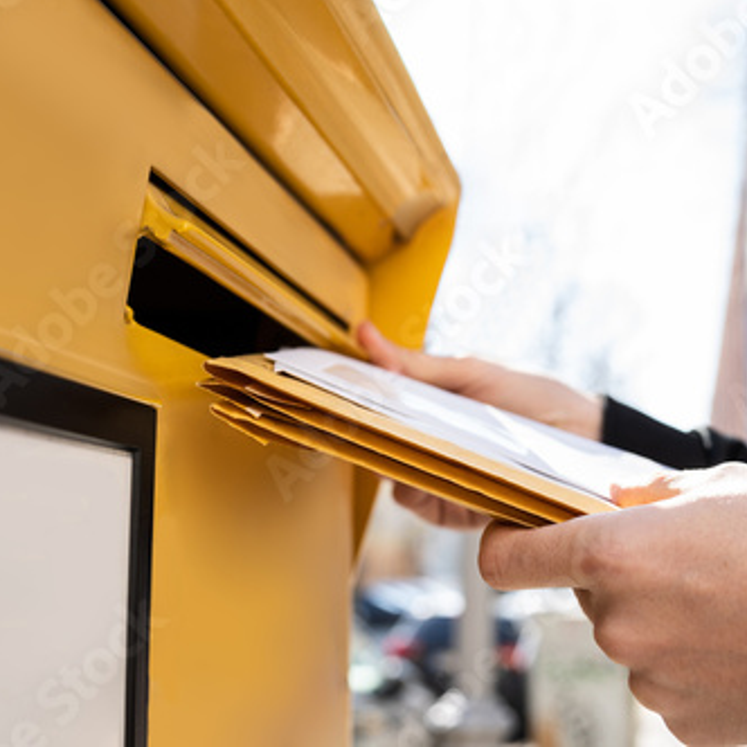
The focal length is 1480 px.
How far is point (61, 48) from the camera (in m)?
0.53
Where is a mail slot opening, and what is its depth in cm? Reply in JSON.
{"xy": [199, 309], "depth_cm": 68.0}
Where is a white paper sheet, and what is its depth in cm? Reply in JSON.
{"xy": [466, 421], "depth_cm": 69.4}
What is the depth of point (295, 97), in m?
0.68
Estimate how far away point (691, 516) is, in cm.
60.2
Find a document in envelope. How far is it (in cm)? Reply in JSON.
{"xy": [419, 435], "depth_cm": 58.9}
